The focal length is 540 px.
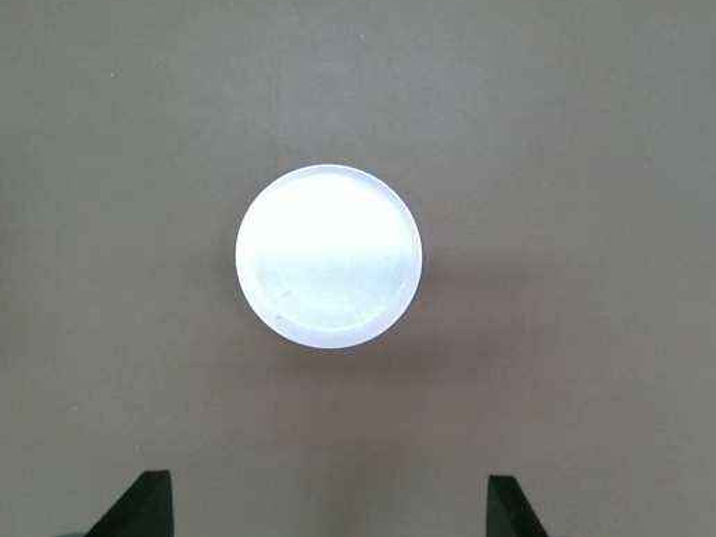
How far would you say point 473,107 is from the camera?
1.728 ft

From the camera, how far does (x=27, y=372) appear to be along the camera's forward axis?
0.57 meters

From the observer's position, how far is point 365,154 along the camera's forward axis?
535 mm

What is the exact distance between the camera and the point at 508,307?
1.843 ft

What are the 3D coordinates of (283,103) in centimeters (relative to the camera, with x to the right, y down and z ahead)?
(-7.1, -15.9, 52.7)

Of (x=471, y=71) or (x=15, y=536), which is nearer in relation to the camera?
(x=471, y=71)

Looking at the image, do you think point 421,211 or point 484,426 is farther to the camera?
point 484,426

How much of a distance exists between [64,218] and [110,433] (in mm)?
237

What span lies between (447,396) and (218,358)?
250 millimetres

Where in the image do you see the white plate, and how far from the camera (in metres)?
(328, 256), 0.548 metres

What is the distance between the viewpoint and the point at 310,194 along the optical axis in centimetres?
53.5

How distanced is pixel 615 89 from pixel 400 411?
395 millimetres

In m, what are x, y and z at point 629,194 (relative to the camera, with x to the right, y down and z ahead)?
(0.276, -0.075, 0.541)

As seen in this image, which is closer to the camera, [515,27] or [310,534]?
[515,27]

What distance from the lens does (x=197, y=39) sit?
51.7cm

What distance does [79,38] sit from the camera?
0.52 metres

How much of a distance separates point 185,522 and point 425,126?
0.51 m

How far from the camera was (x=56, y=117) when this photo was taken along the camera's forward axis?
529 millimetres
